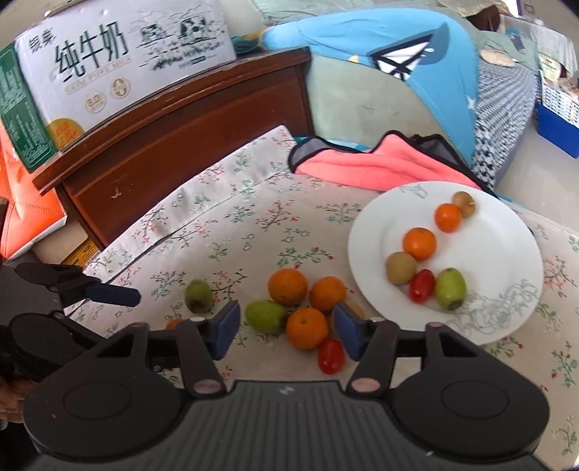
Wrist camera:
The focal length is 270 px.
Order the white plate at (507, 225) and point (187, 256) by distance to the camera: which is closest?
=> When the white plate at (507, 225) and point (187, 256) are compared by distance to the camera, the closer is the white plate at (507, 225).
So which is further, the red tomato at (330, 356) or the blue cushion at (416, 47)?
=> Between the red tomato at (330, 356) and the blue cushion at (416, 47), the greater distance from the camera belongs to the blue cushion.
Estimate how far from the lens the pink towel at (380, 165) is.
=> The pink towel at (380, 165) lies at roughly 0.322 metres from the camera.
